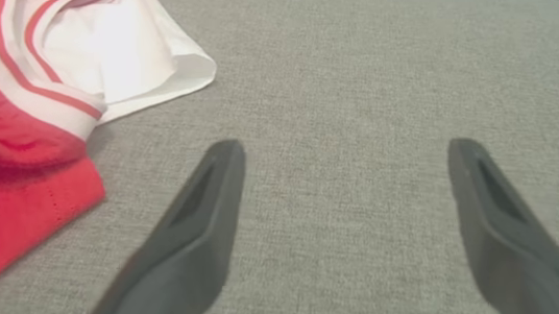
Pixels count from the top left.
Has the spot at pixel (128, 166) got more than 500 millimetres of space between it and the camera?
Nope
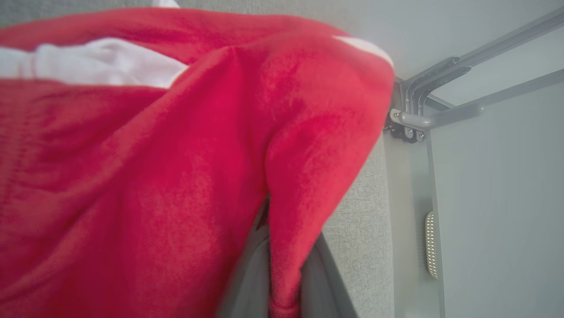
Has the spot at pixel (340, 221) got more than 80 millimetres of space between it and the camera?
Yep
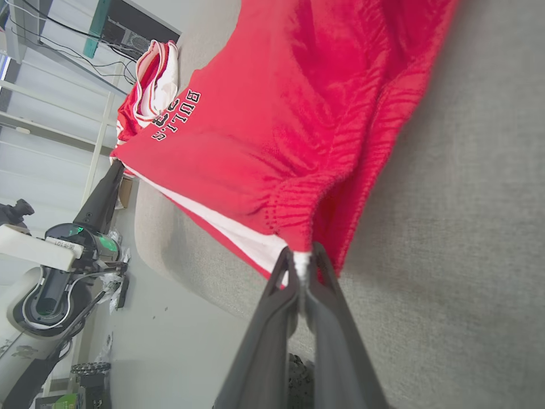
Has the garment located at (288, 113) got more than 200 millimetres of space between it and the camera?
Nope
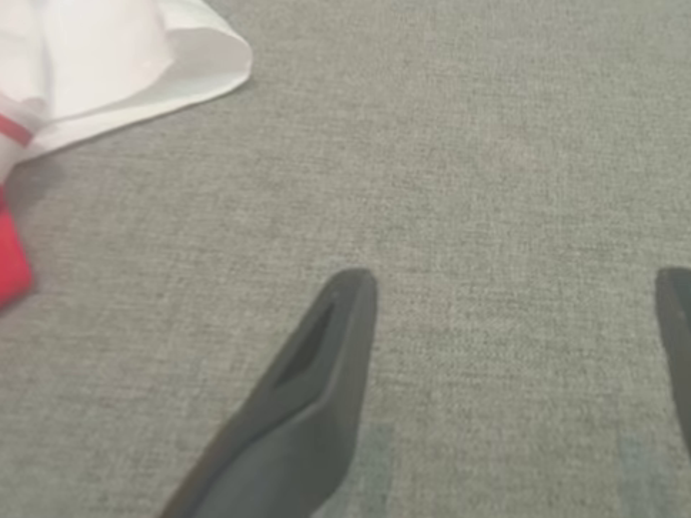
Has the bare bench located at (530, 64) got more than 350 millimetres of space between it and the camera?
Nope
